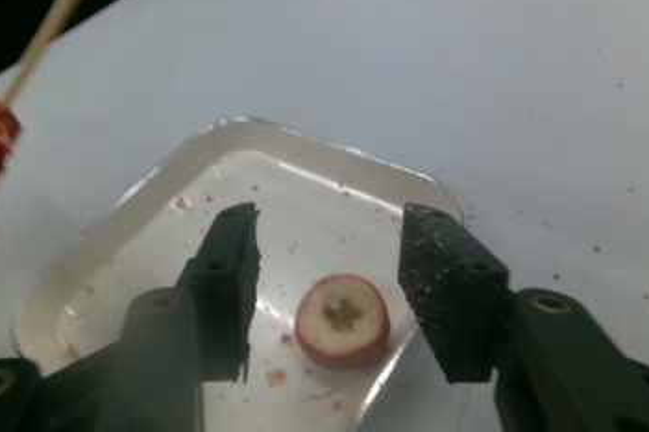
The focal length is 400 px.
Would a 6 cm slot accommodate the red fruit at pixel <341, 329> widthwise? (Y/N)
Y

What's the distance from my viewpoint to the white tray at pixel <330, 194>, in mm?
189 mm

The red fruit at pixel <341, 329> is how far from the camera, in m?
0.128 m

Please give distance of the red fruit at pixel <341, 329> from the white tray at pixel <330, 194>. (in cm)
7.6 cm

